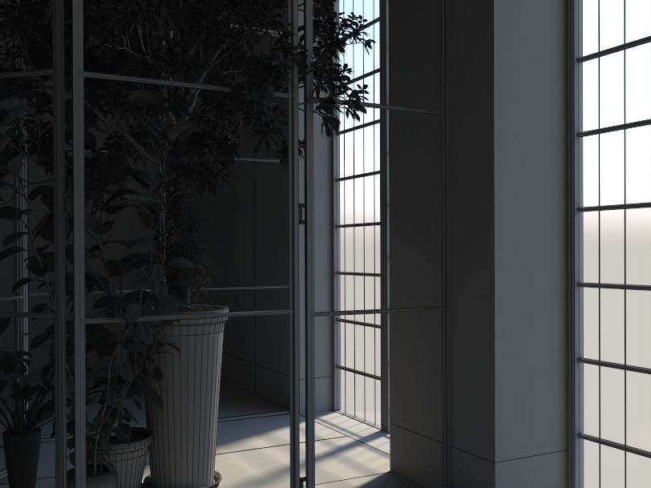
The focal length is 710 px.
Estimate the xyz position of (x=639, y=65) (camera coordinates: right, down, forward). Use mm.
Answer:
(1607, -916, 3731)

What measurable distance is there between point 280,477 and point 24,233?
2215 mm

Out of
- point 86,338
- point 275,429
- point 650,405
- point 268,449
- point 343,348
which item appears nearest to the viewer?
point 650,405

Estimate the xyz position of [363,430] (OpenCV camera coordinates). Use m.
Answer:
(0.31, 1.51, 5.73)

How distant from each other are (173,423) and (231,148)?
5.43 feet

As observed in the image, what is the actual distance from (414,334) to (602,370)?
110 centimetres

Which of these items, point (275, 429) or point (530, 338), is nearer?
point (530, 338)

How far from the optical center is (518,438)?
3.90 meters

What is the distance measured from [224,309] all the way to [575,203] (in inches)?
83.5

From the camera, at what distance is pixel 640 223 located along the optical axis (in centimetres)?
372

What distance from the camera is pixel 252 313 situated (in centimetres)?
356

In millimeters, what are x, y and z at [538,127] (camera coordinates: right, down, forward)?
(1175, -647, 3996)

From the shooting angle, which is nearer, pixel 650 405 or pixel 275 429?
pixel 650 405

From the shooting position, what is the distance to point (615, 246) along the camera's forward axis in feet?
12.6

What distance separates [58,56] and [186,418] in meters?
2.16

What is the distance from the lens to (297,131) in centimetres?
369

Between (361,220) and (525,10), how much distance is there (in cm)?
251

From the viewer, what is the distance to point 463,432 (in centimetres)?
404

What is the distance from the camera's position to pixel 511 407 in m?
3.88

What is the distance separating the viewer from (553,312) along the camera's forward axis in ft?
13.3

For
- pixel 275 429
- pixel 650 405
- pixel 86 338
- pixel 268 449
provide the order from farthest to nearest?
pixel 275 429 → pixel 268 449 → pixel 86 338 → pixel 650 405

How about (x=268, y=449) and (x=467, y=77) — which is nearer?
(x=467, y=77)

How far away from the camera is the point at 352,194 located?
6.22 m
